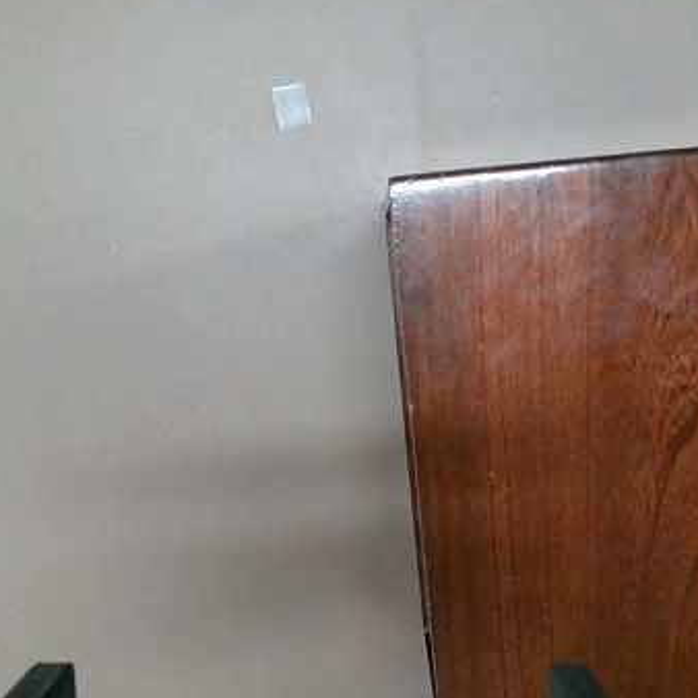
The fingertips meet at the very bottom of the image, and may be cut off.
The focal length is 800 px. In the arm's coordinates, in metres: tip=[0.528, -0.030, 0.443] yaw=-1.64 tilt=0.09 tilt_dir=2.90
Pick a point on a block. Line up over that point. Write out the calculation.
Block: pixel (659, 350)
Spot straight below the gripper: (357, 357)
Offset right in the picture ≈ 0.155 m
Offset up in the picture ≈ 0.032 m
Picture right, in the arm's axes = (cos(yaw), sin(yaw)) = (cos(-1.64), sin(-1.64)) = (-0.069, -0.998)
Picture up, in the arm's axes = (-sin(yaw), cos(yaw)) = (0.998, -0.069)
Move = offset right × picture right + offset up × picture up = 0.155 × (-0.069, -0.998) + 0.032 × (0.998, -0.069) = (0.021, -0.157) m
Target = tip + move = (0.528, -0.030) + (0.021, -0.157) = (0.549, -0.187) m
Length of the move = √(0.021² + (-0.157)²) = 0.158 m
Lined up before moving (within 0.02 m)? 0.158 ≥ 0.02, so no
